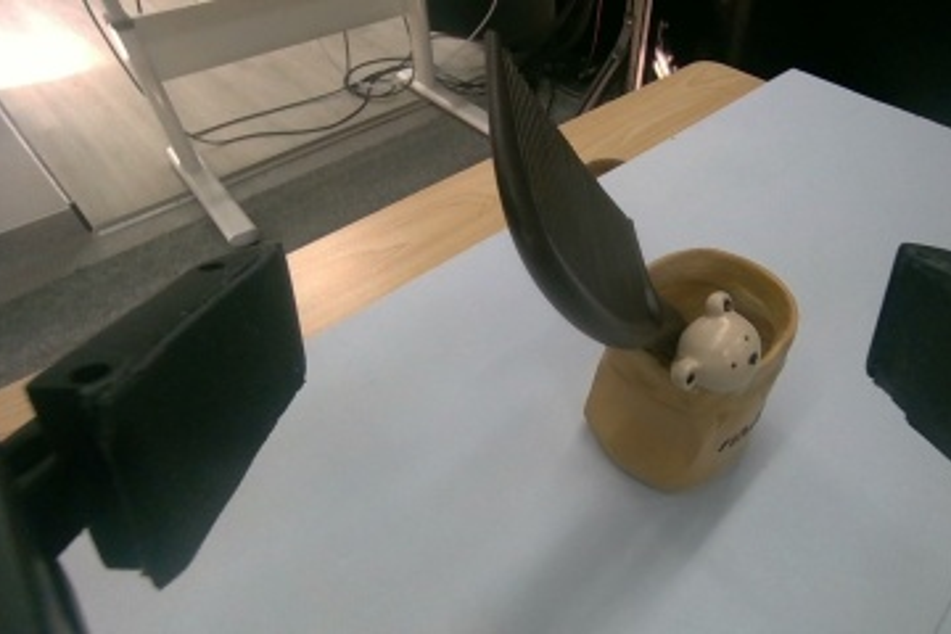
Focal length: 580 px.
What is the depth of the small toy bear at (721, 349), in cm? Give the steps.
Actual size ≈ 2.7 cm
Edge pixels: (684, 331), (757, 367)
Apparent size = √((757 - 684)² + (367 - 331)²) = 81 px
Distance from the camera = focal length × actual size / apparent size = 580 × 2.7 / 81 = 19.3 cm
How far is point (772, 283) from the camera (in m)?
0.24
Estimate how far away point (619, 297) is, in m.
0.15
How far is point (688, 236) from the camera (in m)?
0.38
